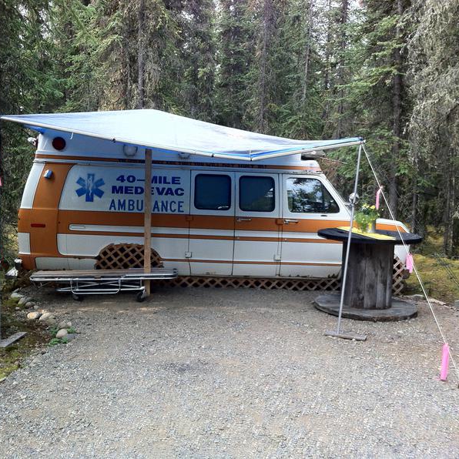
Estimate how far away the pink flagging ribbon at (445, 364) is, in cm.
450.8
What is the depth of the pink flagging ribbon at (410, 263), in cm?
659.0
